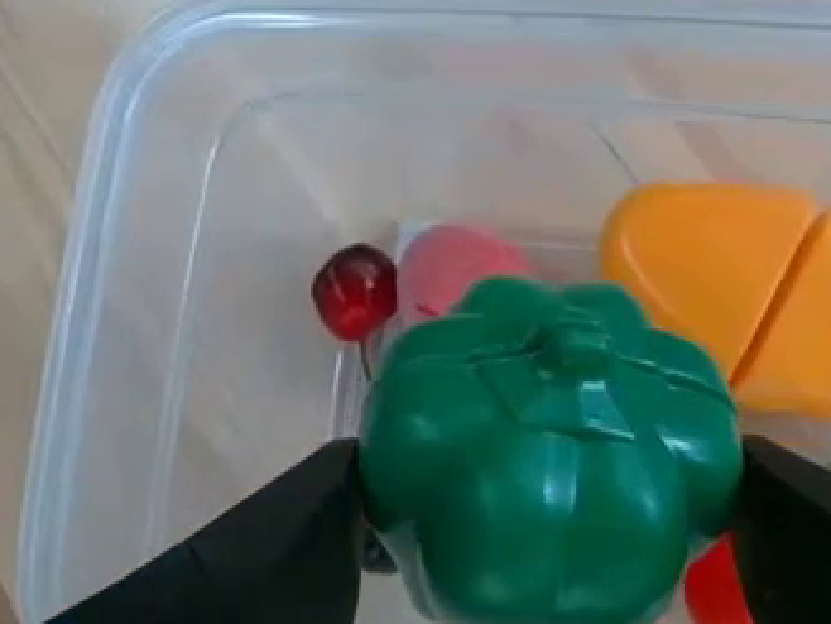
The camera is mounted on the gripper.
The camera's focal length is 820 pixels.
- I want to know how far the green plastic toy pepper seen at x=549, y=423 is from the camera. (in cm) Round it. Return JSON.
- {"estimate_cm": 9}
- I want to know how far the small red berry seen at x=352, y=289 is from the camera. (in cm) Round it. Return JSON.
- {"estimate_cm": 20}
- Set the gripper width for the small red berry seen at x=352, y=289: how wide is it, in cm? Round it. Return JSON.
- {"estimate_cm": 2}
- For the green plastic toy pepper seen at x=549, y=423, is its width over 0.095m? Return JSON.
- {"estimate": false}
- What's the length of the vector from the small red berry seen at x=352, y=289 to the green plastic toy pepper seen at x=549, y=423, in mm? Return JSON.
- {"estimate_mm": 115}
